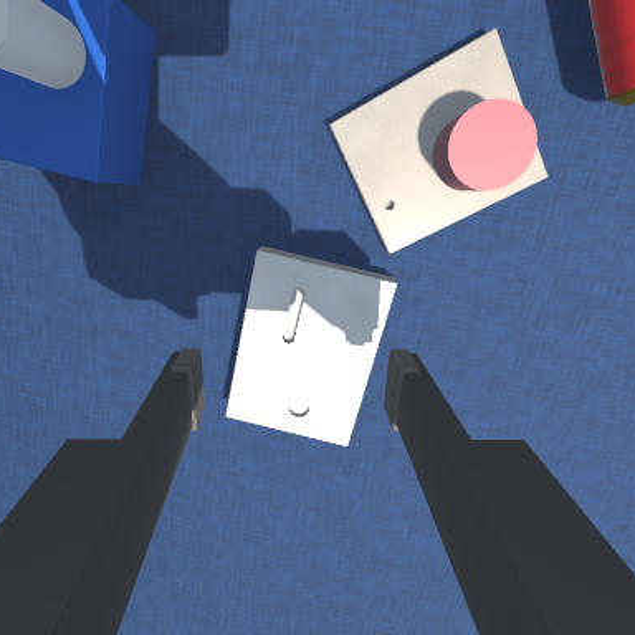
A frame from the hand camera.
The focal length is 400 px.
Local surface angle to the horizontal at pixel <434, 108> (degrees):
0°
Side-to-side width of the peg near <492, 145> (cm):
3.0 cm
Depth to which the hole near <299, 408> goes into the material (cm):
0.3 cm
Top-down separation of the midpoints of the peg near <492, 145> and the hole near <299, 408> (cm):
13.3 cm
